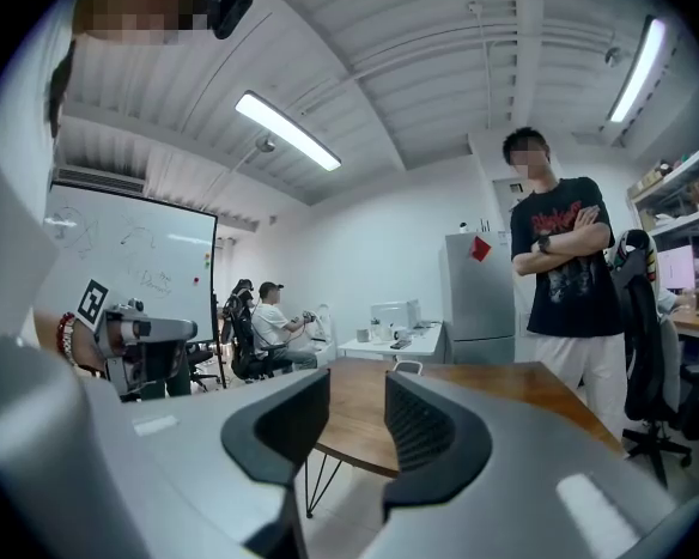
Q: Looking at this photo, is the spot at column 372, row 119 or the spot at column 461, row 289 farther from where the picture was taken? Answer in JSON.
A: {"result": "spot at column 372, row 119"}
Q: Looking at this photo, is the spot at column 314, row 208 or the spot at column 283, row 189 farther from where the picture was taken? Answer in JSON.
A: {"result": "spot at column 314, row 208"}
Q: Looking at this photo, is the spot at column 409, row 283 or the spot at column 254, row 317 farther from where the picture was taken? Answer in JSON.
A: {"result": "spot at column 409, row 283"}
